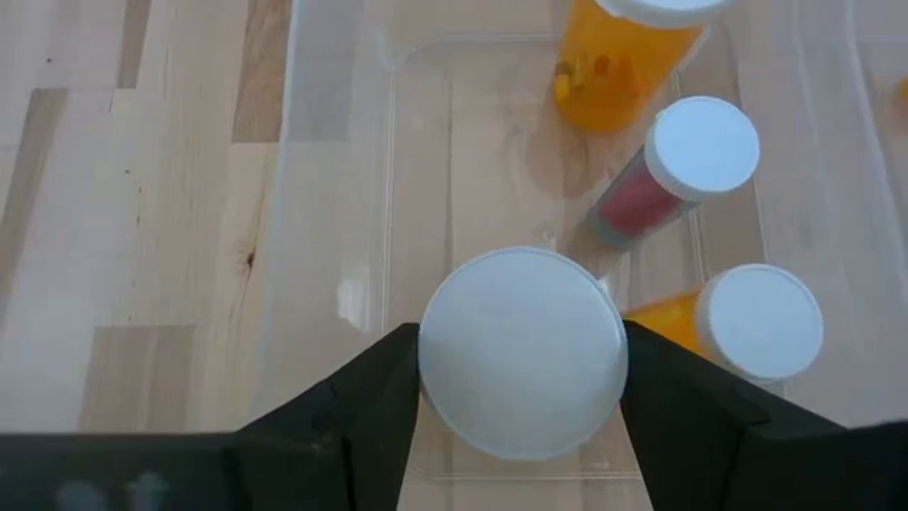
**Question:** Is the breadth of the white cap located at (x=521, y=328) smaller than 2 centimetres? Return JSON.
**Answer:** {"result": false}

**Question:** For the log: distance between the bottle located at (x=695, y=162) and the white cap located at (x=521, y=328) in centimeters? Return JSON.
**Answer:** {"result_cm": 6.0}

